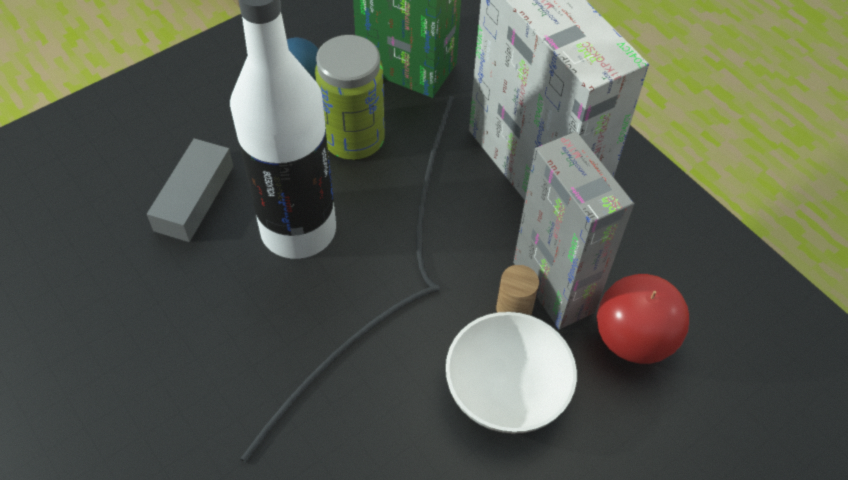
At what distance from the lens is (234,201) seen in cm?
92.3

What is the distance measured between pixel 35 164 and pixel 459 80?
1.524ft

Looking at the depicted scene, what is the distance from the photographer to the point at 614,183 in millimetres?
721

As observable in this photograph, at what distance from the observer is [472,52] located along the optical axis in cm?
104.7

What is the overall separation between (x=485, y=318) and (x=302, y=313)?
0.174m

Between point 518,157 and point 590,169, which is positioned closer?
point 590,169

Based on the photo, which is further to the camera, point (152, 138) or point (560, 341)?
point (152, 138)

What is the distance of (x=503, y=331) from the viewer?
32.57 inches

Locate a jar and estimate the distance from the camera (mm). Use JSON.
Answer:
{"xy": [351, 95], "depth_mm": 868}

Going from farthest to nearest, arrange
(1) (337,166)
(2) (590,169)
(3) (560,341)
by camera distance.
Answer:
(1) (337,166), (3) (560,341), (2) (590,169)

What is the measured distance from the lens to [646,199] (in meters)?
0.934

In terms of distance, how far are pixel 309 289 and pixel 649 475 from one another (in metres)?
0.352

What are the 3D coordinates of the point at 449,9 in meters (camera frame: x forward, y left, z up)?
(0.936, -0.026, 0.239)

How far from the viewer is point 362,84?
2.834 ft

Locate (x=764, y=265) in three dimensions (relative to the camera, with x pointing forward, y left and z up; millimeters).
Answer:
(891, -336, -25)

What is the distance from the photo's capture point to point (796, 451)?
2.576 feet

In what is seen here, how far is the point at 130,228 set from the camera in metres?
0.902

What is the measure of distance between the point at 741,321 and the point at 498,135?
0.976 feet
